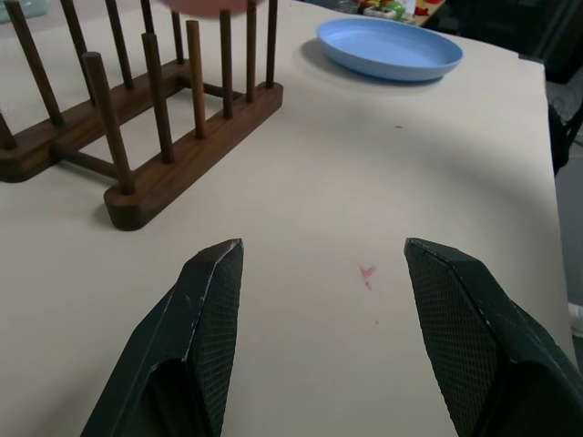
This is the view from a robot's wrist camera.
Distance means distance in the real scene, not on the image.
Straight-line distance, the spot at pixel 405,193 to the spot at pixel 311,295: 122 millimetres.
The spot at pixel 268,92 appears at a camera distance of 330 millimetres.
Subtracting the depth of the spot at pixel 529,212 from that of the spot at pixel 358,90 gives 140 millimetres.
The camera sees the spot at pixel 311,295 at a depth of 191 millimetres.
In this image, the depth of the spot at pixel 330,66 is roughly 451 millimetres.
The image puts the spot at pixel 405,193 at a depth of 267 millimetres.
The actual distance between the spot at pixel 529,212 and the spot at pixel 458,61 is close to 260 millimetres.
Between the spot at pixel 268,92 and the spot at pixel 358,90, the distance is 126 millimetres.
